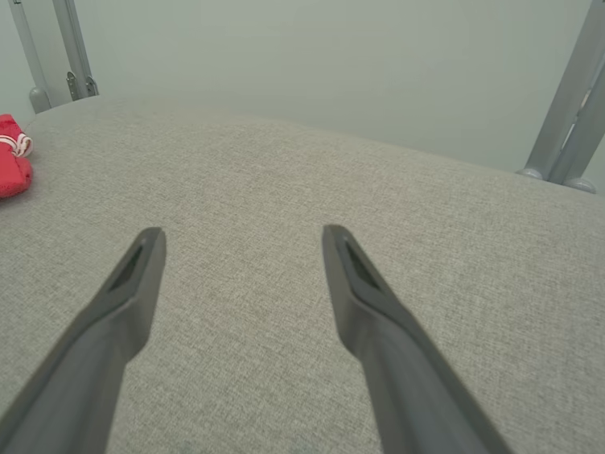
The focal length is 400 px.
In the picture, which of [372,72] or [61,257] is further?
[372,72]

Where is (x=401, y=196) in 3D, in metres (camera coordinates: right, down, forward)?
(0.074, -0.023, 0.322)

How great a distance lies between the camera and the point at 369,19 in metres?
0.610

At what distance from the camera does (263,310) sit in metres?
0.222

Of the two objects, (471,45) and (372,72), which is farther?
(372,72)

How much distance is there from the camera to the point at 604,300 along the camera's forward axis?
0.818 ft

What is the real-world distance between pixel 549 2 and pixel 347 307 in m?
0.601

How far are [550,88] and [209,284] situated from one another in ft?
1.841

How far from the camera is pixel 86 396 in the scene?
6.1 cm

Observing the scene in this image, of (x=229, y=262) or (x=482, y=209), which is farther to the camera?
(x=482, y=209)

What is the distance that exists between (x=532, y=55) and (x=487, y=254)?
423 millimetres

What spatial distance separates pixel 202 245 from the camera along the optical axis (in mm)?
258

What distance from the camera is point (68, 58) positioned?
0.888 m

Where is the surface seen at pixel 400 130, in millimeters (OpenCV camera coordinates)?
(159, -161, 690)

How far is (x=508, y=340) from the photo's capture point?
22.1 centimetres

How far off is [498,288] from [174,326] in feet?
0.603

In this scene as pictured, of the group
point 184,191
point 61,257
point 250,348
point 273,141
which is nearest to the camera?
point 250,348

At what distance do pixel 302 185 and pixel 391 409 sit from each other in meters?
0.261

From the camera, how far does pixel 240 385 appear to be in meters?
0.189

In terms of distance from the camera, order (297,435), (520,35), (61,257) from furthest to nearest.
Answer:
1. (520,35)
2. (61,257)
3. (297,435)

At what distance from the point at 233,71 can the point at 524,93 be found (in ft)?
1.570

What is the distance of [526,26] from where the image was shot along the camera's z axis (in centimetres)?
54.7

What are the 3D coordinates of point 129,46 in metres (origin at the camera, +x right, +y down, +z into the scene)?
(-0.384, -0.408, 0.820)
